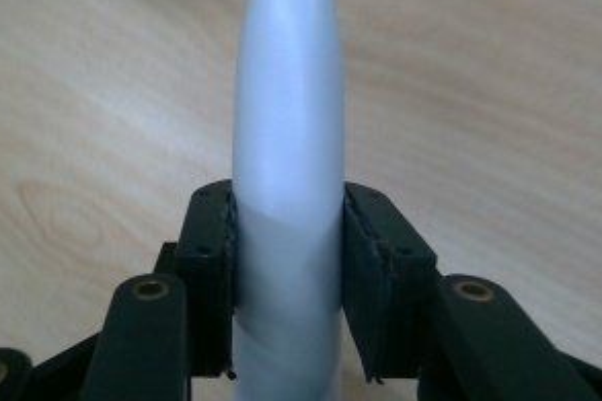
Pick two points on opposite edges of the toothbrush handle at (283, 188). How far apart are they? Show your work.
Actual size ~ 2.3 cm
Endpoints: (234, 188), (341, 189)
Apparent size = sqrt((341 - 234)**2 + (189 - 188)**2) = 107 px
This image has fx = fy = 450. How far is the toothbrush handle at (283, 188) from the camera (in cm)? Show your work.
Distance = focal length * actual size / apparent size = 450 * 2.3 / 107 = 9.7 cm
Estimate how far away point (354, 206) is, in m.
0.10
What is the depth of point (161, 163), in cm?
17.8
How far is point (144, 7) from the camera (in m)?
0.20
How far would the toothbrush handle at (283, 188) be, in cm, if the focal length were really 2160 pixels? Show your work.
Distance = focal length * actual size / apparent size = 2160 * 2.3 / 107 = 46.4 cm
